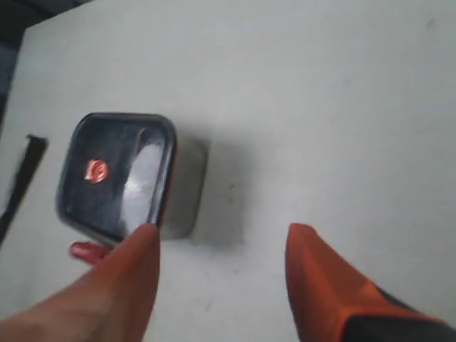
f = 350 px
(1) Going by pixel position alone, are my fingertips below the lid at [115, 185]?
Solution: yes
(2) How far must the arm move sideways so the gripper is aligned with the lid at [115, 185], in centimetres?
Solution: left by 12.6cm
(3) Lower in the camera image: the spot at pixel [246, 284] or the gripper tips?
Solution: the spot at pixel [246, 284]
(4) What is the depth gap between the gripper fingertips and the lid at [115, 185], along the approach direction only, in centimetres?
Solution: 27.1cm
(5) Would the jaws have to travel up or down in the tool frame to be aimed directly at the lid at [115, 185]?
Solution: down
